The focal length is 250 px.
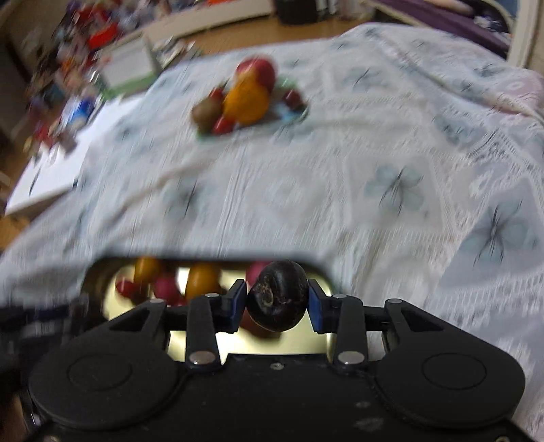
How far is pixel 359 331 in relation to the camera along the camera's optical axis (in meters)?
0.069

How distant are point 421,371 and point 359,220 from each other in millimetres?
222

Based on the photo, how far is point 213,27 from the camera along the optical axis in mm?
2109

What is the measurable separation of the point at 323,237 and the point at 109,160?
0.542m

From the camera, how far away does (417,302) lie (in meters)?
0.206

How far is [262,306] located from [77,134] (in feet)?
3.941

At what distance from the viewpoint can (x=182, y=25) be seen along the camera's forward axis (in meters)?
2.005

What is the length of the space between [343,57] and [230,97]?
0.992 feet

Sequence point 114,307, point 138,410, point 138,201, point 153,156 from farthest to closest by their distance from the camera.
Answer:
point 153,156 > point 138,201 > point 114,307 > point 138,410

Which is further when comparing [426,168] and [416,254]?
[426,168]

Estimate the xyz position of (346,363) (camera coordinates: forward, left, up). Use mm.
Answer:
(54, -17, -34)

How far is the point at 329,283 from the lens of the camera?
0.219 metres

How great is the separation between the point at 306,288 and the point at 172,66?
1140 millimetres

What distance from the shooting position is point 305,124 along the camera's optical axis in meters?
0.358

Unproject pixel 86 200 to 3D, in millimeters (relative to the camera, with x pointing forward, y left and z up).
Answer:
(445, 430, 54)

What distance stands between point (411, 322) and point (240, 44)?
2219mm

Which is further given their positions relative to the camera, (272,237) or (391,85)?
(391,85)

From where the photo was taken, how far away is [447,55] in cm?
40.6

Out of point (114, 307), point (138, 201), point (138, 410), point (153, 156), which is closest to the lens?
point (138, 410)

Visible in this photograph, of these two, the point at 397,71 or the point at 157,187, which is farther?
the point at 397,71

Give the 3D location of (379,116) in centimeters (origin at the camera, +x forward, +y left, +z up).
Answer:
(33.5, -15.2, 16.1)

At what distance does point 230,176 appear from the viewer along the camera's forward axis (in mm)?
339

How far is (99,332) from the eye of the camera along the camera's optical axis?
56mm
